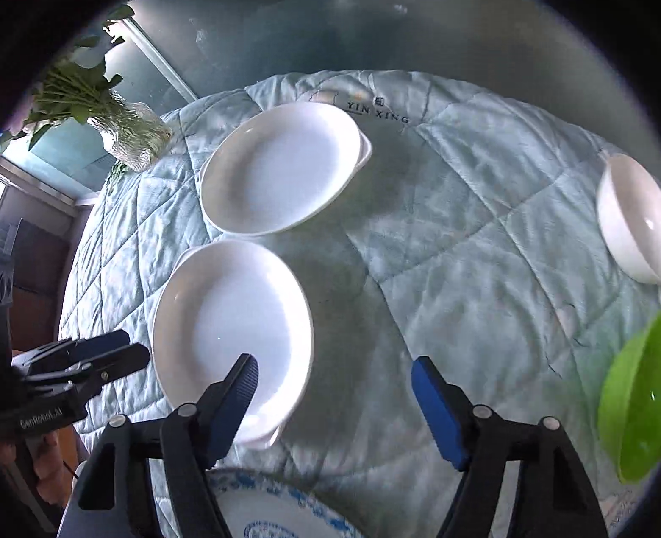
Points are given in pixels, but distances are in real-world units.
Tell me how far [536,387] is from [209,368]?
240mm

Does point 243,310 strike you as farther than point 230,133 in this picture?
No

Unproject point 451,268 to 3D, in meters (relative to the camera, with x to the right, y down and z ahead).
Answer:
(0.079, -0.001, 0.158)

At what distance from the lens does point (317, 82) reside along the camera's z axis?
23.6 cm

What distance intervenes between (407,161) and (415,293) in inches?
4.23

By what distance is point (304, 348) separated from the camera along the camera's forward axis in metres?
0.150

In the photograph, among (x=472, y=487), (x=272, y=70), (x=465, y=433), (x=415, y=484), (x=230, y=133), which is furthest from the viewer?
(x=272, y=70)

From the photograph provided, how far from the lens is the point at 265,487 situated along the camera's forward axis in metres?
0.121

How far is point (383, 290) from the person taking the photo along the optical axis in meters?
0.166

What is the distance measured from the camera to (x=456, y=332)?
0.476 ft

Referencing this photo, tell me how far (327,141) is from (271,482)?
272 millimetres

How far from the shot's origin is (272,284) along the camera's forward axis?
184mm

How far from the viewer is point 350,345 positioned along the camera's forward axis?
160mm

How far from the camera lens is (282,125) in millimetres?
240

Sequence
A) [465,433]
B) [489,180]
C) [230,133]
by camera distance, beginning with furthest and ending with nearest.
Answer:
[230,133] → [489,180] → [465,433]

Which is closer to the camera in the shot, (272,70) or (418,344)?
(418,344)

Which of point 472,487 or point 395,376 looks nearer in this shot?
point 472,487

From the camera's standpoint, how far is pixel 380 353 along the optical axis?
15.4 centimetres

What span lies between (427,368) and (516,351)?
91 mm

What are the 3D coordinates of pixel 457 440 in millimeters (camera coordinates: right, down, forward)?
(38, 50, 58)

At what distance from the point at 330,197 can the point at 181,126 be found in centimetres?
30.7

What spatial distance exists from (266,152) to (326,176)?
76 millimetres

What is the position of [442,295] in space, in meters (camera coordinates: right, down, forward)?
(0.071, 0.016, 0.154)
